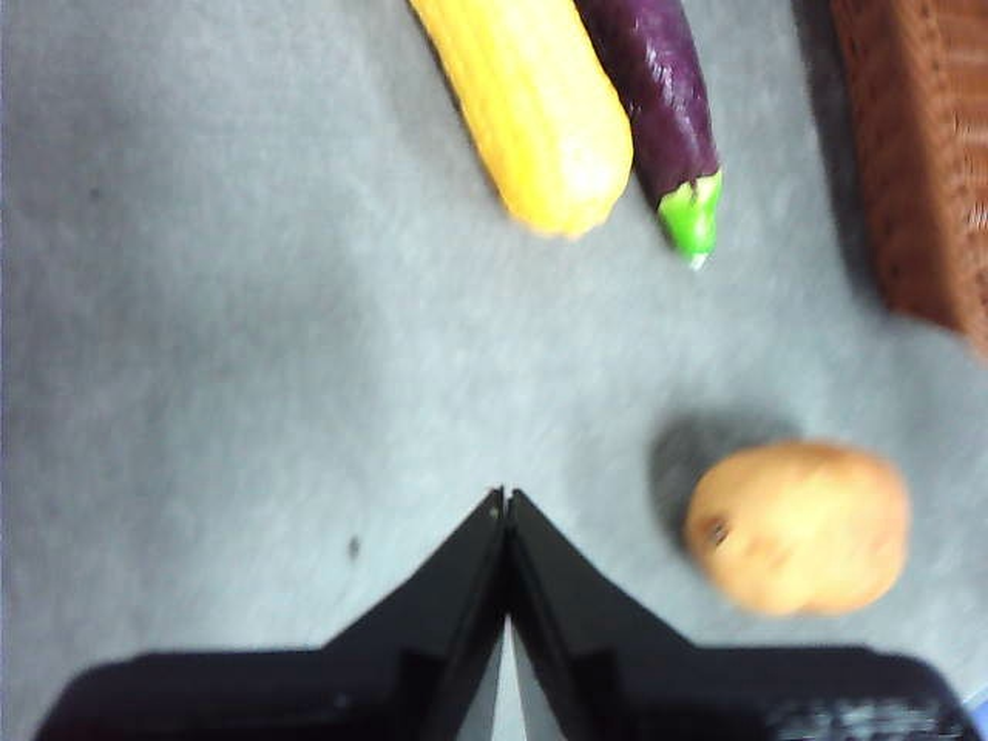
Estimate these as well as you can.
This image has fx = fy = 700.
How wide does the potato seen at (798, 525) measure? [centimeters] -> Approx. 5.7 centimeters.
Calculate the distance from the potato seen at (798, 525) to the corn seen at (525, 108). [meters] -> Approx. 0.152 meters.
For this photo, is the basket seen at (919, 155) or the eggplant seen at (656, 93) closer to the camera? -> The eggplant.
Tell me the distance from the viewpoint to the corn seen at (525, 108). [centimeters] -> Approx. 20.8 centimeters.
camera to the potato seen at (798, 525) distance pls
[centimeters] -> Approx. 21.8 centimeters.
